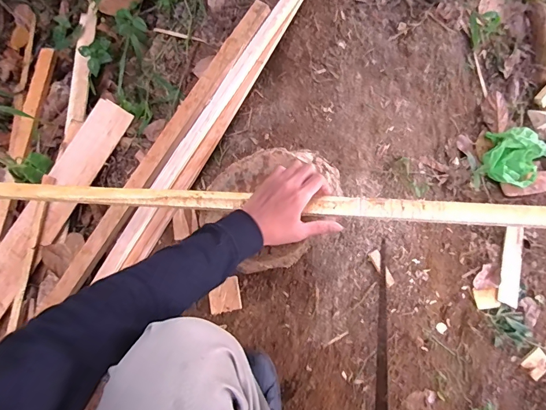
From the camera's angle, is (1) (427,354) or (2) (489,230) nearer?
(1) (427,354)

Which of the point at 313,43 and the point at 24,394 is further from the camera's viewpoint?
the point at 313,43

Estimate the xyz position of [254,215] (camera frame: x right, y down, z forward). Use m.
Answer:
(-0.024, 0.014, 0.513)

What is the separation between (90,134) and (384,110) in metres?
0.681

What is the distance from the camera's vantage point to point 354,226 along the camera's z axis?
74.6cm

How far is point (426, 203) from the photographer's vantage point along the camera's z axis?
1.764 feet

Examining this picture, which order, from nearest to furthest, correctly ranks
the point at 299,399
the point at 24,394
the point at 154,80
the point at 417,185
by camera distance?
1. the point at 24,394
2. the point at 299,399
3. the point at 417,185
4. the point at 154,80

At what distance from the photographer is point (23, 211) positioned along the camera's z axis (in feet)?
2.950

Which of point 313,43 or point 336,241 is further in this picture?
point 313,43

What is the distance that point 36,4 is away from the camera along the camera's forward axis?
1.148 metres

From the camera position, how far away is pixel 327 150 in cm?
77.7

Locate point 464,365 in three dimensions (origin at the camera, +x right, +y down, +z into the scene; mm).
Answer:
(418, 350, 813)

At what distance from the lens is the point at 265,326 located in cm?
70.3

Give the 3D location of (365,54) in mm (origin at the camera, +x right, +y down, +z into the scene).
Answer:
(203, -328, 821)

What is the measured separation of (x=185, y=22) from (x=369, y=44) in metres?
0.419

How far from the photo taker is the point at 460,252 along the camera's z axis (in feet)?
2.857

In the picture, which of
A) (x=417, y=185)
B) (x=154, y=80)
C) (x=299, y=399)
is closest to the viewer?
(x=299, y=399)

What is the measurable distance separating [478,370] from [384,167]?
49.4 cm

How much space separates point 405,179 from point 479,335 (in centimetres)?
38.3

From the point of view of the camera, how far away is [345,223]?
742mm

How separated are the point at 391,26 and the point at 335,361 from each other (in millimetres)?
714

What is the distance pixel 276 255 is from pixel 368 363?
1.061 feet

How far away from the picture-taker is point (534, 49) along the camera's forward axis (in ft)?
3.136
